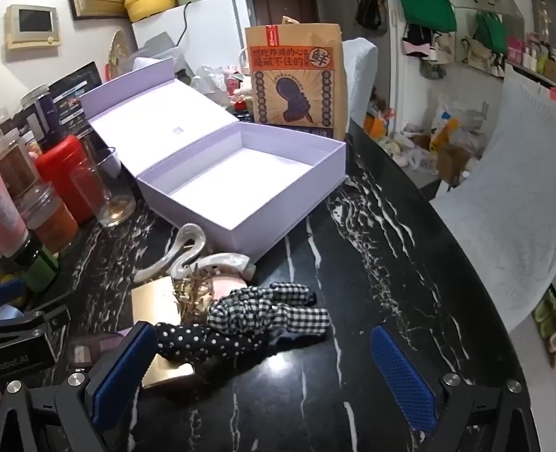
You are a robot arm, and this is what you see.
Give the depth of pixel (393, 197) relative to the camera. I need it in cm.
It's 34.0cm away.
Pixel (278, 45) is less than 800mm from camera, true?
yes
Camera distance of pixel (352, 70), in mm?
Depth: 578mm.
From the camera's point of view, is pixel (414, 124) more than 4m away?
no
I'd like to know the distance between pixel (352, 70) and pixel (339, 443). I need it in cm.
Straight line: 74.0cm.
